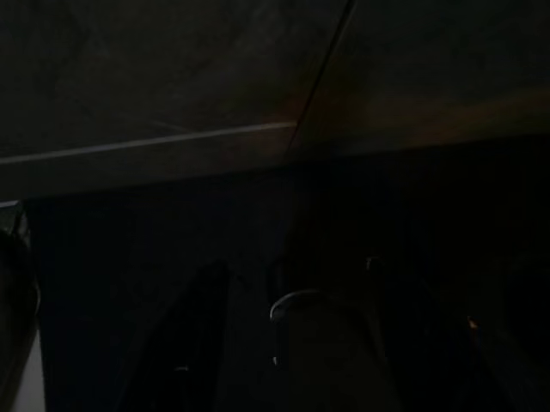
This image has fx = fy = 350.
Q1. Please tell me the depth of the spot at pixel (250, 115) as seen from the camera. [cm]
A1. approx. 30.2cm

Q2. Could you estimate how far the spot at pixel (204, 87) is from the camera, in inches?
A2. approx. 8.8in

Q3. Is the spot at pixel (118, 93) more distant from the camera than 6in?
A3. yep

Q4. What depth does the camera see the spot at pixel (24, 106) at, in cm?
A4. approx. 21.1cm

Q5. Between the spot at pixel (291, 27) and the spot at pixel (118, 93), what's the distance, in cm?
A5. approx. 11.4cm

